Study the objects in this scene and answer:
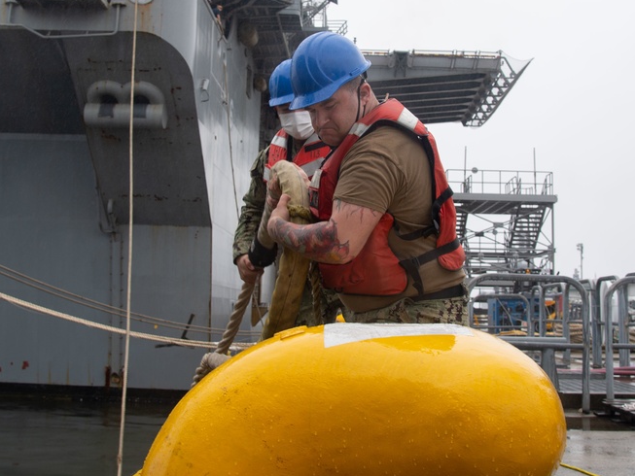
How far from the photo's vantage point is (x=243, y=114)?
11.4 m

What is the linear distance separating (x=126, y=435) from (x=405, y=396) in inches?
231

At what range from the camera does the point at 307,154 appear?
10.8 ft

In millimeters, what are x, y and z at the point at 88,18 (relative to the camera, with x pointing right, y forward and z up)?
(-2418, 7239, 2323)

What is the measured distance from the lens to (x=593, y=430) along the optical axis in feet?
15.4

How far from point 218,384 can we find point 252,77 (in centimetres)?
1146

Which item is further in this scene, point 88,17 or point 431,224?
point 88,17

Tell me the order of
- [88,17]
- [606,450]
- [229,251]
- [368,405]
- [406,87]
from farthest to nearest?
1. [406,87]
2. [229,251]
3. [88,17]
4. [606,450]
5. [368,405]

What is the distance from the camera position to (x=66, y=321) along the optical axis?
27.1ft

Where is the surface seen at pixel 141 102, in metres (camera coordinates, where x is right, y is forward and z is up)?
(-2.00, 7.80, 1.54)

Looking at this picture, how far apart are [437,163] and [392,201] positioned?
0.20 m

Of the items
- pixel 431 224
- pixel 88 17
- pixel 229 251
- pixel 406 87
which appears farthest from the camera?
pixel 406 87

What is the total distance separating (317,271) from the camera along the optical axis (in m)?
2.13

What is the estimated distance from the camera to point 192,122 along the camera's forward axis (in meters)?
7.79

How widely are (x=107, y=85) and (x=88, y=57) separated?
0.34m

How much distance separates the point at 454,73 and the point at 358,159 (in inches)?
525

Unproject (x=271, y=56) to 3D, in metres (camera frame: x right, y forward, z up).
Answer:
(-0.85, 12.71, 3.38)

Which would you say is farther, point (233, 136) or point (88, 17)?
point (233, 136)

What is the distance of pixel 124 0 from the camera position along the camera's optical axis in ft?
23.8

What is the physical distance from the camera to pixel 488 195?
23.3 meters

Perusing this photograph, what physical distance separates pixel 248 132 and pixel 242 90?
0.81 metres

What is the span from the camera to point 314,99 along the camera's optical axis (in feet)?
6.80

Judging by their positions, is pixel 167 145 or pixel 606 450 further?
pixel 167 145
